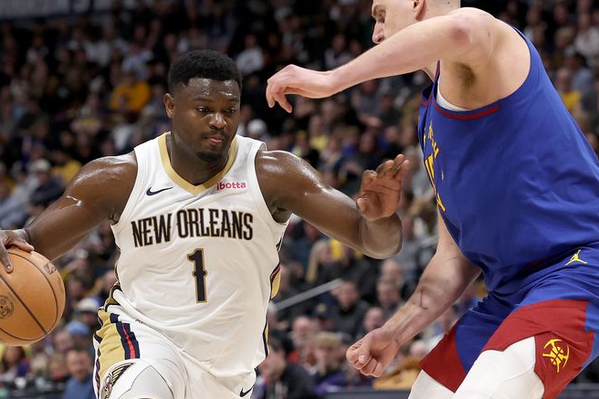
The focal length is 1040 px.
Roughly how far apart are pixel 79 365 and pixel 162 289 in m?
5.45

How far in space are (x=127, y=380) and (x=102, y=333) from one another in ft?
1.79

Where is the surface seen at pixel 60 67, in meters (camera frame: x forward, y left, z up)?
(20.50, 4.72, 2.62)

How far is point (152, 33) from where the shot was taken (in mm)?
19960

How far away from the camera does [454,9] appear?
410 cm

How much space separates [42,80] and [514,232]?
1745cm

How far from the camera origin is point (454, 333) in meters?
4.32

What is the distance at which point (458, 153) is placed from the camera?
3964 mm

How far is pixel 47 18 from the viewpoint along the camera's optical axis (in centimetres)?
2241

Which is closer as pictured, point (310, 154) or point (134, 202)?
point (134, 202)

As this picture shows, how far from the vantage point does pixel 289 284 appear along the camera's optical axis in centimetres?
1220

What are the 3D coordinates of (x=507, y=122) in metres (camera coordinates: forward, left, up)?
(3.82, -0.76, 0.28)

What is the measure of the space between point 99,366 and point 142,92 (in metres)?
14.1

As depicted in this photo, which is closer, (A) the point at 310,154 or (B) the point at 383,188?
(B) the point at 383,188

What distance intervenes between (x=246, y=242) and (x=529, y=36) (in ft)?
33.4

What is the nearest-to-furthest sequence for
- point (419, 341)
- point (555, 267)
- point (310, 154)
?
point (555, 267)
point (419, 341)
point (310, 154)

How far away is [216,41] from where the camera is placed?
1958 cm

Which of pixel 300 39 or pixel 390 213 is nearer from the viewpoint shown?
pixel 390 213

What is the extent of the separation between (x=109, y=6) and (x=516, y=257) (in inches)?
748

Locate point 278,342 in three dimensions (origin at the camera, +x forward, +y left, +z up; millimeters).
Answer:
(9443, 186, -1299)

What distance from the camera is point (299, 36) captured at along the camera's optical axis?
59.1 ft

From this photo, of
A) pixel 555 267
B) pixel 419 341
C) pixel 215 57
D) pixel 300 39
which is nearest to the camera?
pixel 555 267

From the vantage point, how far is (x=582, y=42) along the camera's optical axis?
13.8 meters
